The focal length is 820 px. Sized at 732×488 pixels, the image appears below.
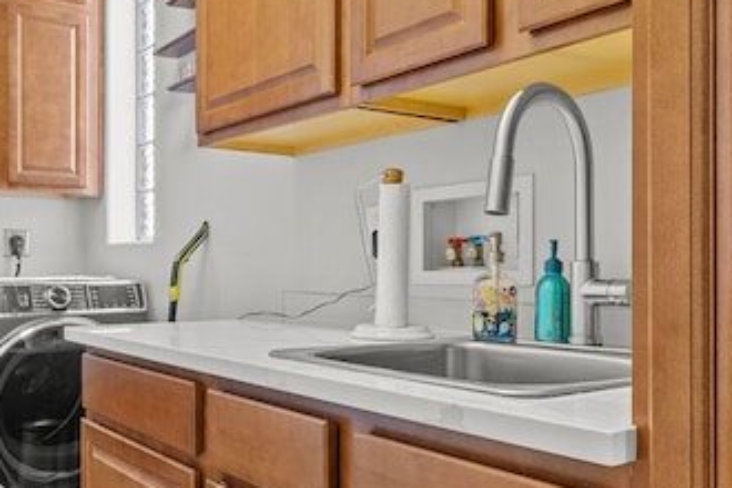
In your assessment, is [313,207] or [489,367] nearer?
[489,367]

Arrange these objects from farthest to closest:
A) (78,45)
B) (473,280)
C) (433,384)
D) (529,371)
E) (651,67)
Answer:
(78,45)
(473,280)
(529,371)
(433,384)
(651,67)

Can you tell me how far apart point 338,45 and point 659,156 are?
3.21 ft

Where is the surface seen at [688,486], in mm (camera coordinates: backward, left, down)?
(-698, -257, 197)

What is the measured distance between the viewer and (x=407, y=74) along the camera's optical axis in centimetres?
147

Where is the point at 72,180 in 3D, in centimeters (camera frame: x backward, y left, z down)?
(-319, 120, -26)

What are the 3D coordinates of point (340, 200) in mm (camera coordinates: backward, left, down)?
(-2115, 71, -111)

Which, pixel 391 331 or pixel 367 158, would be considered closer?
pixel 391 331

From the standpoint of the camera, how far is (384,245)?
1.60 meters

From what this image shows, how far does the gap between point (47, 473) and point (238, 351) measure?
1.61 meters

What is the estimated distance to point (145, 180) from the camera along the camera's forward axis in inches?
130

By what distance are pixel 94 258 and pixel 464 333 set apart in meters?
2.13

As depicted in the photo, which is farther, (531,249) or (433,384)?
(531,249)

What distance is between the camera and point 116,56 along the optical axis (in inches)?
128

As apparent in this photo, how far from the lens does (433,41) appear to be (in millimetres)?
1391

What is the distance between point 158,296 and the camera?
2.92m

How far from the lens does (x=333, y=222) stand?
84.2 inches

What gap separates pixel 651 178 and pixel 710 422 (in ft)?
0.67

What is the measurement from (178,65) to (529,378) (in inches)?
71.2

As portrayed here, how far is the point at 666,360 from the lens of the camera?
72 centimetres

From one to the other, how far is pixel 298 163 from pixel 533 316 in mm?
877

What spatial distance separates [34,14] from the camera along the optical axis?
309 centimetres

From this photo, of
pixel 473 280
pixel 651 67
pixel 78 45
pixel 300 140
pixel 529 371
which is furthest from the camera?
pixel 78 45
